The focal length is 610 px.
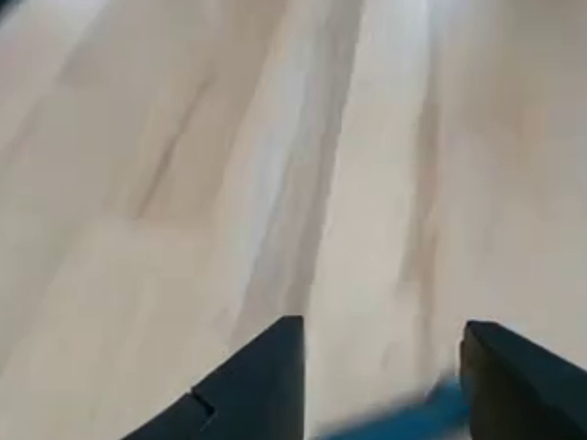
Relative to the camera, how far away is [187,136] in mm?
296

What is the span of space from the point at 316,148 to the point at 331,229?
53 mm

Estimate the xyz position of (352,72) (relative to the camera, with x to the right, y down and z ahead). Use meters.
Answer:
(0.034, -0.084, 0.349)

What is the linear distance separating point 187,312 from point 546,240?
167 mm

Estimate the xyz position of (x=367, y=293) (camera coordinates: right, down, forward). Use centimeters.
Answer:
(3.0, 3.0, 24.6)

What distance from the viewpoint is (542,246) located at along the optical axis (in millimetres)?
276

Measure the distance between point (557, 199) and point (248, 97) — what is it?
0.546 feet

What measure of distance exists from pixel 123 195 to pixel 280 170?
71 mm

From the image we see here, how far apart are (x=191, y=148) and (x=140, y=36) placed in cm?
9.5

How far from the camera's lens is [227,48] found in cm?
35.0

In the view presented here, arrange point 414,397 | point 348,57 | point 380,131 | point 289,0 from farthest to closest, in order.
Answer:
point 289,0, point 348,57, point 380,131, point 414,397

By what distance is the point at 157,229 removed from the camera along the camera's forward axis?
0.256 meters

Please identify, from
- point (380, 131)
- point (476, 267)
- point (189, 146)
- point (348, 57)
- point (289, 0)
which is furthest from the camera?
point (289, 0)

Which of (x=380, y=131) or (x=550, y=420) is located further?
(x=380, y=131)

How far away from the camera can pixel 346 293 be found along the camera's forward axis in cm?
24.5

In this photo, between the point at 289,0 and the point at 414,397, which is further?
the point at 289,0

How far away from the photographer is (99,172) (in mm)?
273

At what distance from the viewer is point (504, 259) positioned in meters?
0.268

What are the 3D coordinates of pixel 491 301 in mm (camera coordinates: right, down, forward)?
(83, 34, 251)

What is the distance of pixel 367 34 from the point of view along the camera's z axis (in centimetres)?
37.9

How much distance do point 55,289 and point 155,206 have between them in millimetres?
55

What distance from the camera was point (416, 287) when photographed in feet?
0.824

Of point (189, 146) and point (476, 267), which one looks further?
point (189, 146)
